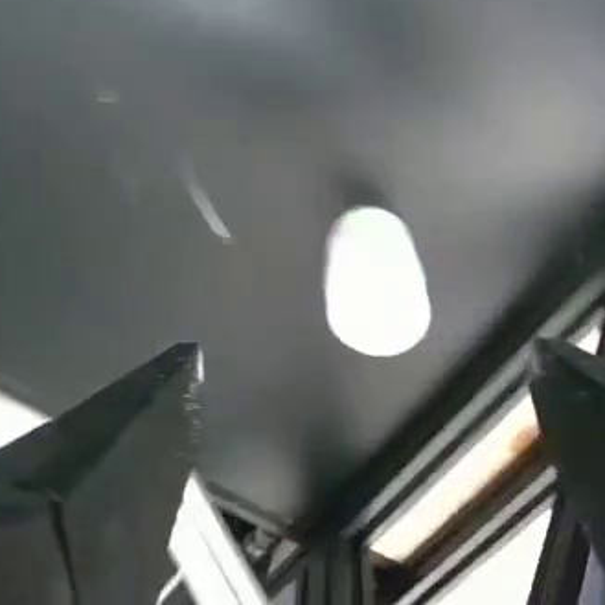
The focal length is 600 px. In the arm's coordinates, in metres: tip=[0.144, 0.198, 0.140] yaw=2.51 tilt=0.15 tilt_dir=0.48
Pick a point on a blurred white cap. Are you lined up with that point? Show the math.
Blurred white cap: at (376, 278)
Going straight down, the gripper lands at: (376, 141)
Gap right in the image ≈ 0.001 m
Gap up in the image ≈ -0.034 m
Image right, in the arm's axes = (cos(yaw), sin(yaw)) = (cos(2.51), sin(2.51)) = (-0.807, 0.590)
Image up, in the arm's axes = (-sin(yaw), cos(yaw)) = (-0.590, -0.807)
Move = gap right · image right + gap up · image up = 0.001 · (-0.807, 0.590) + (-0.034) · (-0.590, -0.807) = (0.019, 0.028) m
Goal = tip + move = (0.144, 0.198) + (0.019, 0.028) = (0.163, 0.226) m
Length of the move = √(0.019² + 0.028²) = 0.034 m
Lined up (within 0.02 m)? 0.034 ≥ 0.02, so no
